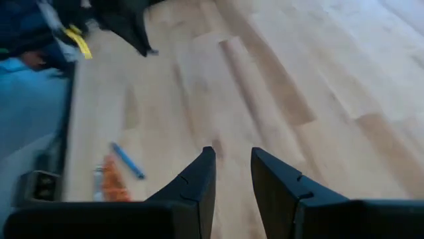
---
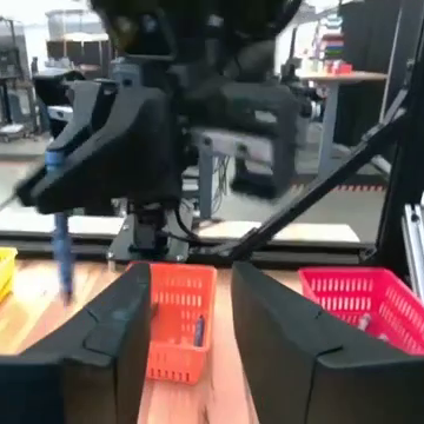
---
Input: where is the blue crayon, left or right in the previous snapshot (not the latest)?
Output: Left.
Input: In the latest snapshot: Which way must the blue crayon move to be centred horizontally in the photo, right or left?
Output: Right.
